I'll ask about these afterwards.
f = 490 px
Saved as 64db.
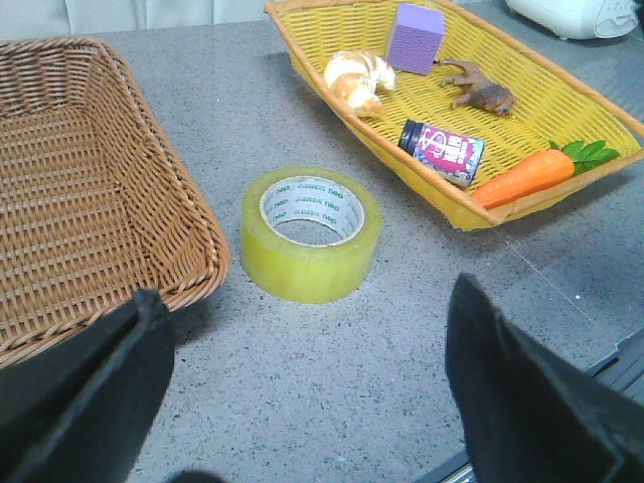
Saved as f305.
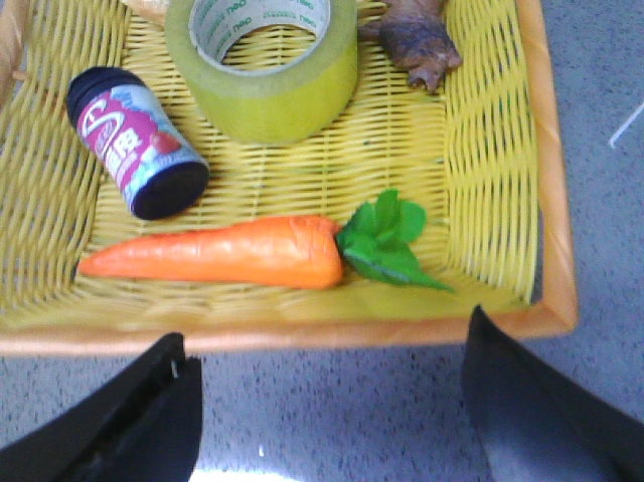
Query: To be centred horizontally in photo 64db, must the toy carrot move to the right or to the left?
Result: left
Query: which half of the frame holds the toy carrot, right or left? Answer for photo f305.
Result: left
